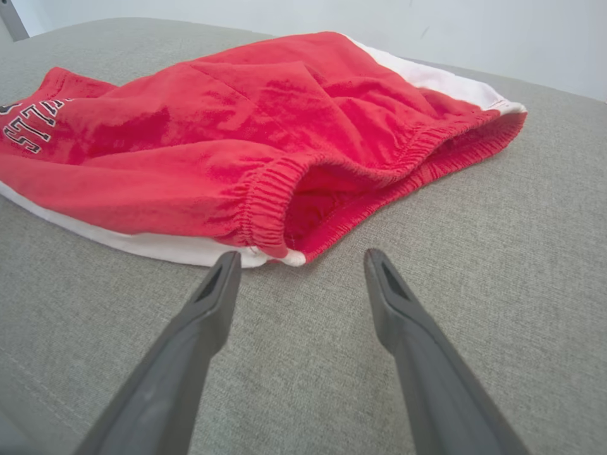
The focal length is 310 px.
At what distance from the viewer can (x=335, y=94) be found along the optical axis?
0.231m

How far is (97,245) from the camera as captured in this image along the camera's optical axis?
6.66 inches

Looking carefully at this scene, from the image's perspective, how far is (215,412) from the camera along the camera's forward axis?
117 mm

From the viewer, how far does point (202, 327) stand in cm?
7.9

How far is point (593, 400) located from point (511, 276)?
0.060 meters

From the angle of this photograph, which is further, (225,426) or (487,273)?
(487,273)

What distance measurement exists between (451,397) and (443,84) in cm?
24.9

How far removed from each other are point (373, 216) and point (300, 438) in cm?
11.6

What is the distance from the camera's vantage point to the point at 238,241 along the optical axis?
14.6 cm

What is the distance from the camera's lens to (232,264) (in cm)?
10.3

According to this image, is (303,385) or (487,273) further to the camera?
(487,273)

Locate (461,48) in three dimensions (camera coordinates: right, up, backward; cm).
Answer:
(26.0, 29.5, -51.7)

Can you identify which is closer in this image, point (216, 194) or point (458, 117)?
point (216, 194)

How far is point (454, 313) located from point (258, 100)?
0.573ft

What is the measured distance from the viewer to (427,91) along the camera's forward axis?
0.240 metres

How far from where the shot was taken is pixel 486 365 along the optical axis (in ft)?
0.399

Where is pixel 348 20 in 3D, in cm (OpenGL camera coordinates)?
(8.2, 37.0, -57.6)

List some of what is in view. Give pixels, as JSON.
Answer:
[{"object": "shorts", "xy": [224, 139]}]
